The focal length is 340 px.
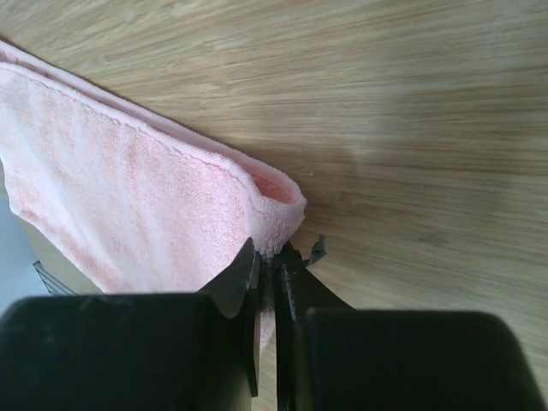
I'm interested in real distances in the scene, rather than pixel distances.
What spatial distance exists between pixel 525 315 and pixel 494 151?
0.184 ft

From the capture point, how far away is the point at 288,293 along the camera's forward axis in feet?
0.28

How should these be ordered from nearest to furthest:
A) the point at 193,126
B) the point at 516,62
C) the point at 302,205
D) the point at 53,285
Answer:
the point at 516,62
the point at 302,205
the point at 193,126
the point at 53,285

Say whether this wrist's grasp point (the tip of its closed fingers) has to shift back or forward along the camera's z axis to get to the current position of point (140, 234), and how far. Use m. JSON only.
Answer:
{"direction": "forward", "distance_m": 0.081}

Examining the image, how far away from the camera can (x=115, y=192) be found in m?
0.23

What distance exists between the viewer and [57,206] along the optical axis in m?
0.32

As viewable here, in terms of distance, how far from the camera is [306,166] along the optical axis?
0.14m

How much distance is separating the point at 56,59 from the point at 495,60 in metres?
0.26

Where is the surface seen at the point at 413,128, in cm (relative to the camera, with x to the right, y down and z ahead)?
(4.2, -2.3, 10.2)

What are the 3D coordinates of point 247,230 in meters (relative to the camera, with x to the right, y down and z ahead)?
(-0.012, 0.011, 0.150)

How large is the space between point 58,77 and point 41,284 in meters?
0.66

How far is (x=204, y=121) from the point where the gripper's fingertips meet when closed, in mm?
67

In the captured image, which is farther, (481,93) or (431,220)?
(431,220)

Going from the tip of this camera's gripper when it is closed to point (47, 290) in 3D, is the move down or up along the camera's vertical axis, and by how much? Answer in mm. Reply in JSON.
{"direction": "down", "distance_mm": 172}

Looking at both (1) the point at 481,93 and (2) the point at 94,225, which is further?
(2) the point at 94,225

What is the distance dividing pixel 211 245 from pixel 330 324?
0.15m

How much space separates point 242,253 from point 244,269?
0.02 meters

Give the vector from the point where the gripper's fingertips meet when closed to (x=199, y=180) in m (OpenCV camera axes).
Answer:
(-0.034, -0.030, 0.016)

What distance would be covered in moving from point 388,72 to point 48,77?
0.24m

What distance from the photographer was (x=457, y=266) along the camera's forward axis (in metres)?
0.11

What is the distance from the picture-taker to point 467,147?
9.5cm

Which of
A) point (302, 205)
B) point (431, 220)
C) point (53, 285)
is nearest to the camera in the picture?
point (431, 220)

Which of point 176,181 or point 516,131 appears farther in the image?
point 176,181

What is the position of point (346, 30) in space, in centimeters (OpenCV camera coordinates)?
(2.2, -5.3, 10.2)

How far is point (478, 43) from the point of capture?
0.08m

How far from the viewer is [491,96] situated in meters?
0.09

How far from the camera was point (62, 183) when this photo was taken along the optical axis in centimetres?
28.6
